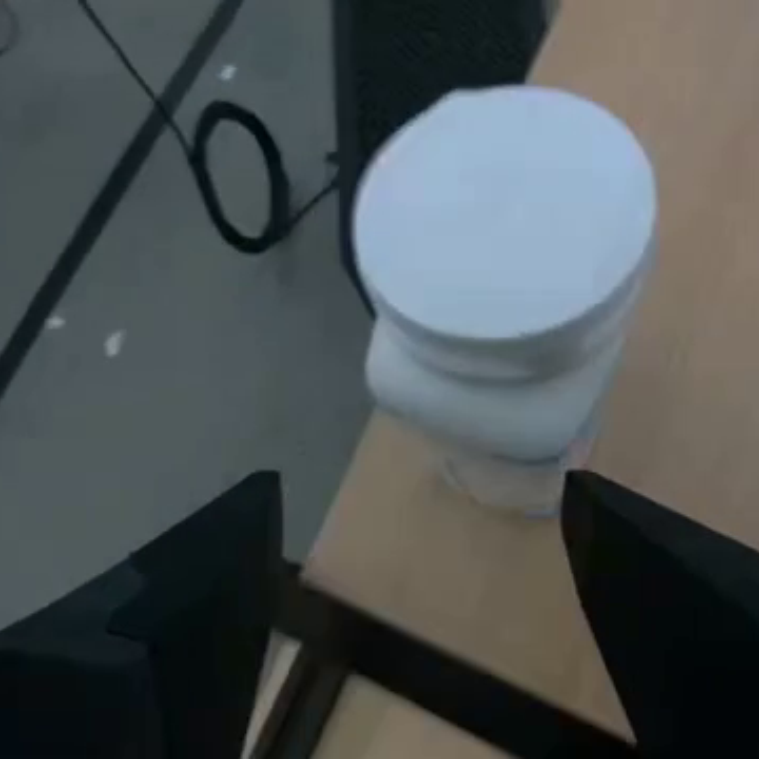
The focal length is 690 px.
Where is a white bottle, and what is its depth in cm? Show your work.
Pixel: (504, 222)
Opposite edges: (438, 439), (545, 88)
Size in pixels = √((545 − 438)² + (439 − 88)²) = 367 px
Real size ≈ 5.1 cm
Depth = focal length × real size ÷ size in pixels = 690 × 5.1 ÷ 367 = 9.6 cm
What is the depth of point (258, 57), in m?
1.661
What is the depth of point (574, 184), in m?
0.087
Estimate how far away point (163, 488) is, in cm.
133.5
